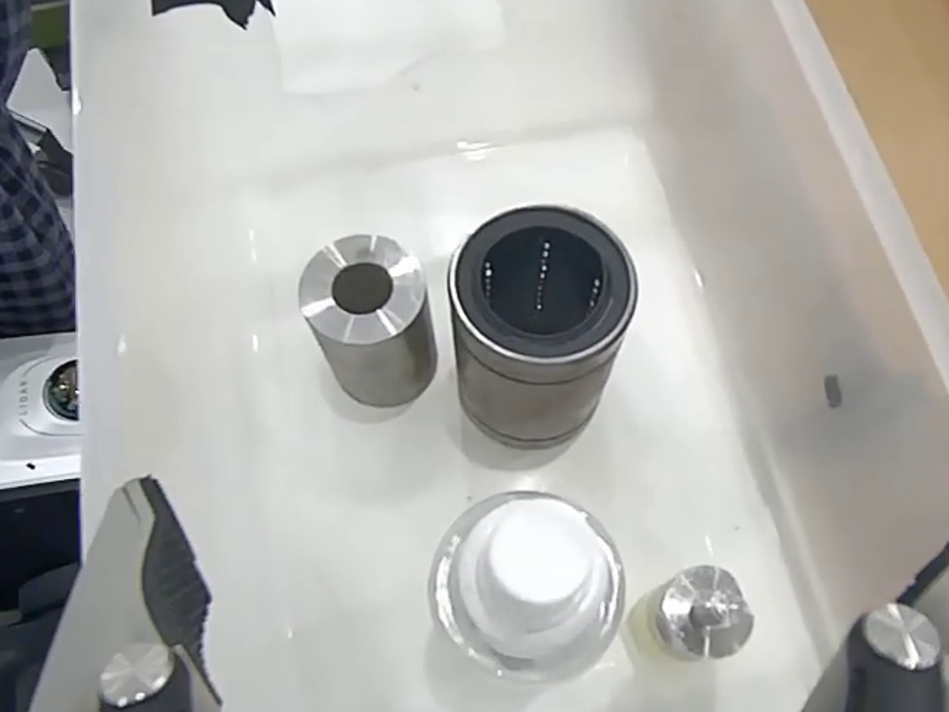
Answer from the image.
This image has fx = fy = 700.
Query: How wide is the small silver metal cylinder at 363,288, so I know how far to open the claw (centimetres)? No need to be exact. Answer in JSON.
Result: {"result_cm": 3}
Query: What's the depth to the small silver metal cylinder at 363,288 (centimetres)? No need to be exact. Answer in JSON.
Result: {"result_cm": 21}
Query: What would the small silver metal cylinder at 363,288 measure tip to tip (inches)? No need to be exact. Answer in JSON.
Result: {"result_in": 2}
